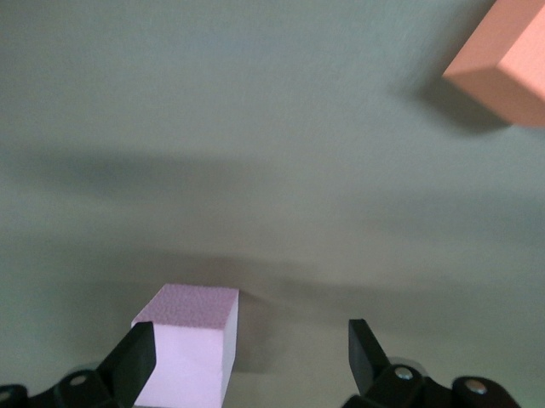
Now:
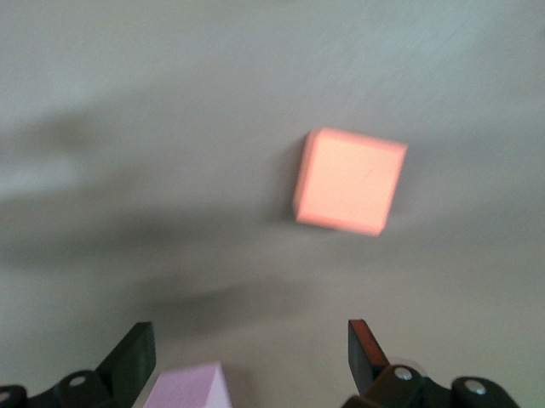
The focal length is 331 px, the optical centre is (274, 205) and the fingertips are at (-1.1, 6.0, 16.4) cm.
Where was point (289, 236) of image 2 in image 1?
[418, 133]
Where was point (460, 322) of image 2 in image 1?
out of view
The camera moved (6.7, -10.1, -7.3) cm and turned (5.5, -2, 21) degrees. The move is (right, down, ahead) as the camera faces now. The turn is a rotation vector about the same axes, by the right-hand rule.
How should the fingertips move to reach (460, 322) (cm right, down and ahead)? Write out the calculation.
Match in image 1: out of view, so can't triangulate
Estimated depth ≈ 30.3 cm
Right of the camera ≈ 17.2 cm
Down from the camera ≈ 10.9 cm
Offset = (right, down, depth) − fingertips = (17.2, 10.9, 30.3) − (-1.1, 6.0, 16.4) = (18.3, 4.9, 13.9) cm
Between the fingers? no
